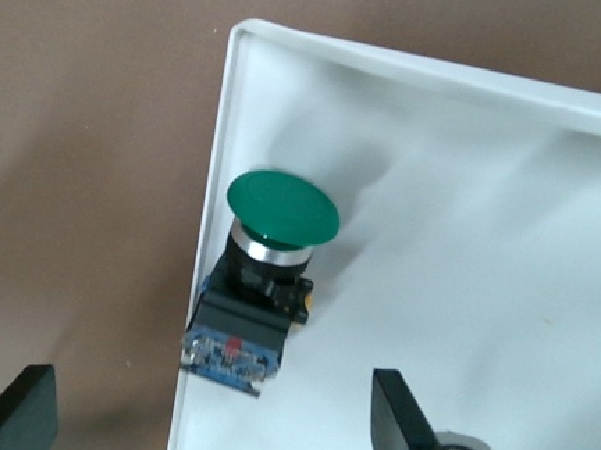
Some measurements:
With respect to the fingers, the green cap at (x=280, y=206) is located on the right.
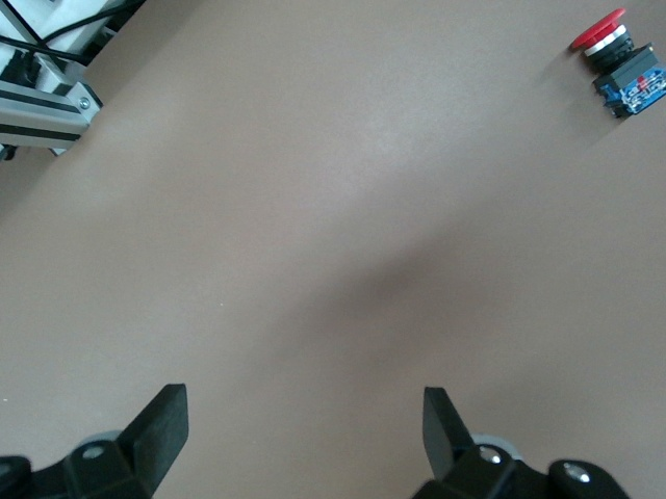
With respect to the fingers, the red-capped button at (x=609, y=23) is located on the right.
